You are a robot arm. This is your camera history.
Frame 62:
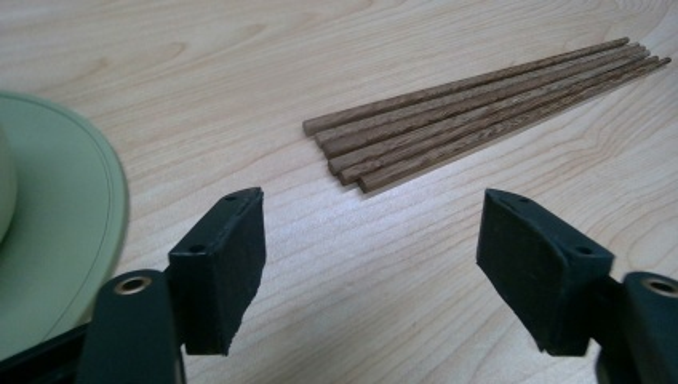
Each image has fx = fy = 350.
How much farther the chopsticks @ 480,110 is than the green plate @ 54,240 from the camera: 6.3 cm.
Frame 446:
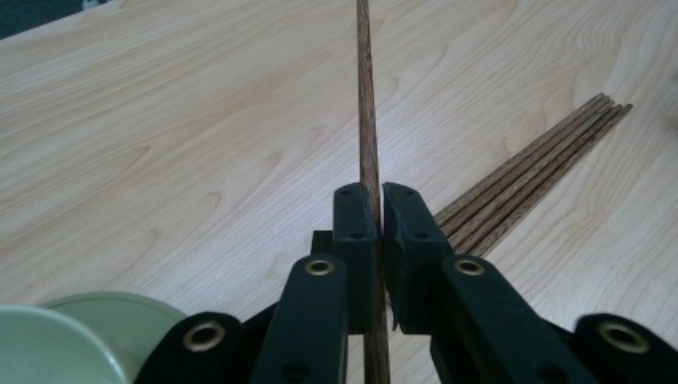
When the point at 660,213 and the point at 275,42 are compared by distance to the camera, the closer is the point at 660,213.
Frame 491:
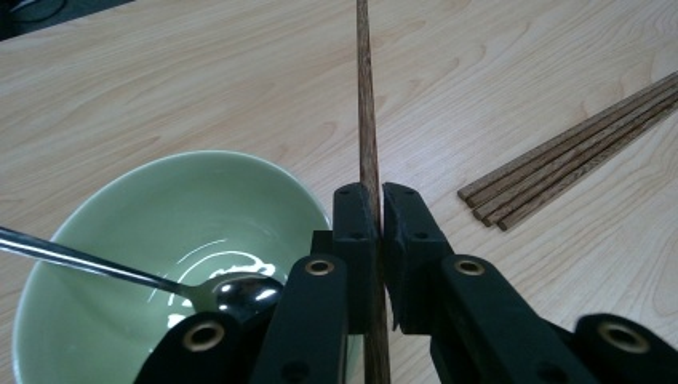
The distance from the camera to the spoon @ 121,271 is 14.9 cm.
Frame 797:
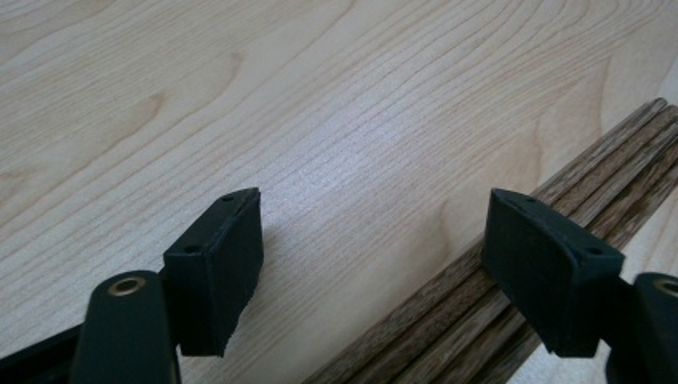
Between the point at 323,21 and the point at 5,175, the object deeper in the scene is the point at 323,21.
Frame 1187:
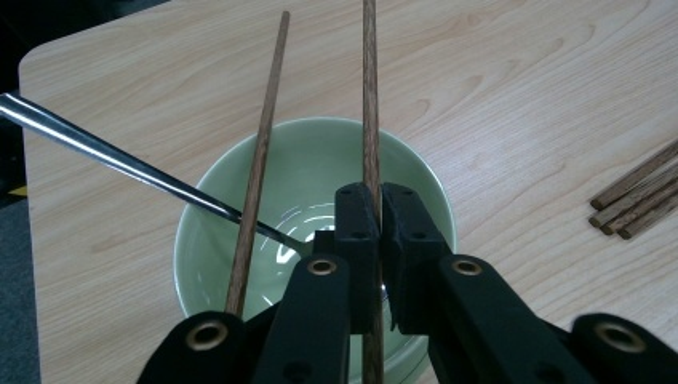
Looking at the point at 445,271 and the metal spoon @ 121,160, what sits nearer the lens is the point at 445,271.
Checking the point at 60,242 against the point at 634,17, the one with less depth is the point at 60,242.
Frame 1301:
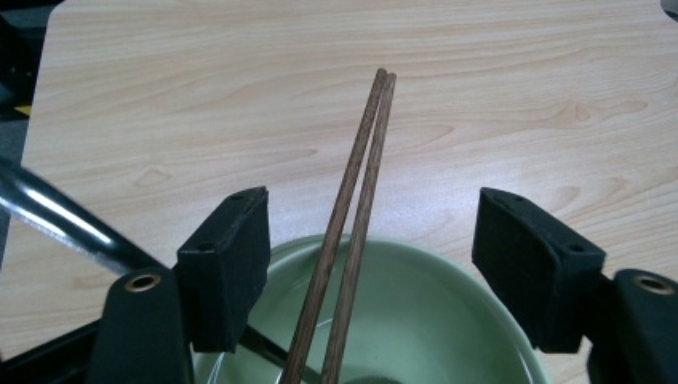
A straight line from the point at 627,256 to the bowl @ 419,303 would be 15.6 cm long.
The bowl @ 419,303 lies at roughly 14.9 cm from the camera.
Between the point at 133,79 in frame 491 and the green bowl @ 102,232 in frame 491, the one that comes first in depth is the green bowl @ 102,232 in frame 491.
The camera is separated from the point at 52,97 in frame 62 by 17.2 cm.
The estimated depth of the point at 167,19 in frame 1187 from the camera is 33.1 cm.
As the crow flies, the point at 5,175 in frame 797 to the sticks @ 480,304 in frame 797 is 15.3 cm.
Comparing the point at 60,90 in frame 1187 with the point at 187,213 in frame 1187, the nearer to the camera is the point at 187,213 in frame 1187.
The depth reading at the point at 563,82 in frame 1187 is 26.8 cm.
